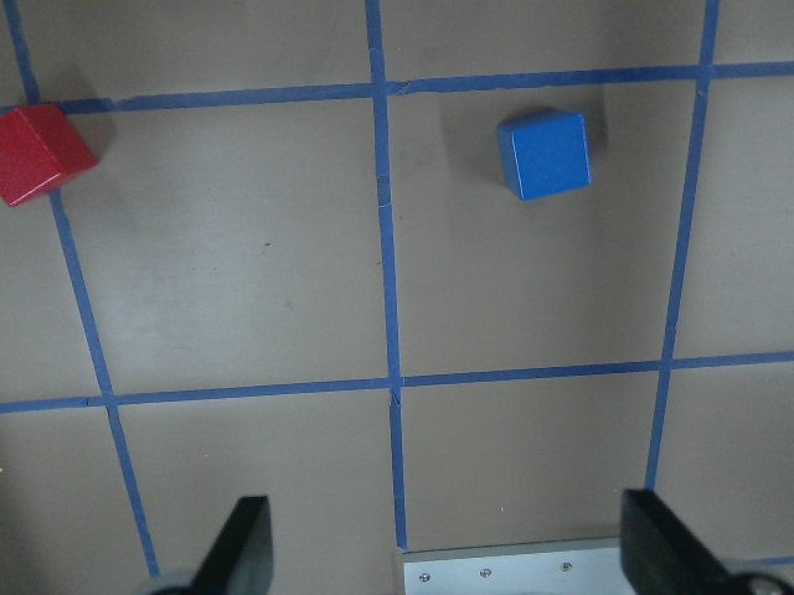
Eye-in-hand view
1. Figure out whether the blue block at (541, 145) lies left or right of the hand.
right
2. What is the forward (approach-axis) distance from the jaw tips to the blue block at (541, 145)? Roughly is fine. Write numbers in words.
two hundred forty millimetres
3. I want to touch the red block at (42, 151). How should I move, in my own frame? Roughly is fine. Write numbers in words.
two hundred forty-five millimetres to the left; one hundred twenty-eight millimetres up; two hundred twenty-eight millimetres forward
4. Up or down from the gripper's aim in the wrist cam: how far to the blue block at (541, 145)? Roughly is fine. Write numbers in words.
one hundred thirty-three millimetres up
